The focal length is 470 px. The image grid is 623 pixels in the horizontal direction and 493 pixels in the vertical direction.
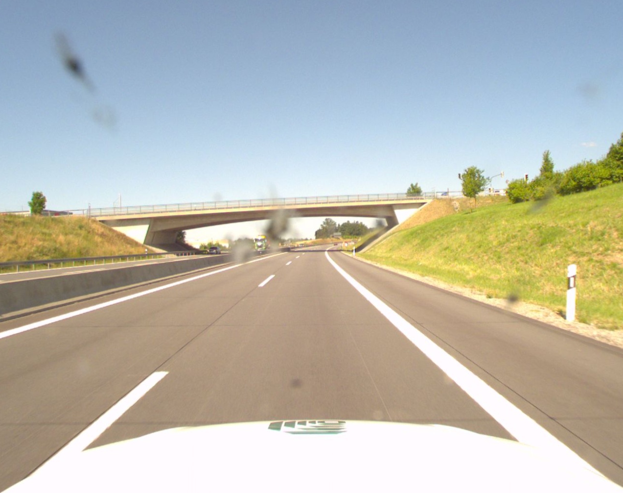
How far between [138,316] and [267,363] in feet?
16.7

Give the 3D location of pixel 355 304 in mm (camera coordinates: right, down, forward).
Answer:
(1086, 1417, 11917)

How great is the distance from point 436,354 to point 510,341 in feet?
4.78

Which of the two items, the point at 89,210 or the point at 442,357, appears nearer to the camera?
the point at 442,357

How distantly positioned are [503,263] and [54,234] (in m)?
46.2

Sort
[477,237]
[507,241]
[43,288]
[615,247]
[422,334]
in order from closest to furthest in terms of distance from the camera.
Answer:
[422,334]
[43,288]
[615,247]
[507,241]
[477,237]

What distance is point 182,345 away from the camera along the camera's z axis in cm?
722

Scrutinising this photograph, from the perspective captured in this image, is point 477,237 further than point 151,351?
Yes

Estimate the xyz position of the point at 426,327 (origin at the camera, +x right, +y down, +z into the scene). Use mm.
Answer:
(2005, 1397, 8393)

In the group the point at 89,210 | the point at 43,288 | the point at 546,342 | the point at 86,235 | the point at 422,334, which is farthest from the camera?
the point at 89,210

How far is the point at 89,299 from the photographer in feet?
44.0

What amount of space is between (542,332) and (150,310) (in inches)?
320

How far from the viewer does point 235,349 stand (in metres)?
6.89

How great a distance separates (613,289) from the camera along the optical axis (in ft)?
46.2

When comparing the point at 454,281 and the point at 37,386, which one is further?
the point at 454,281

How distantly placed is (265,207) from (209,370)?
74.6 metres

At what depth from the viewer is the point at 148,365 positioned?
597 cm

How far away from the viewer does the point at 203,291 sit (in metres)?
15.4

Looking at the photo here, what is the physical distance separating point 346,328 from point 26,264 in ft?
110

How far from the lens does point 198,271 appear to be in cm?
2703

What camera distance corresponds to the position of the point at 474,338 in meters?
7.51

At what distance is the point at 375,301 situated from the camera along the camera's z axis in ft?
41.5

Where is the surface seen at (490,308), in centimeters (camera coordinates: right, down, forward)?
(399, 137, 1077)
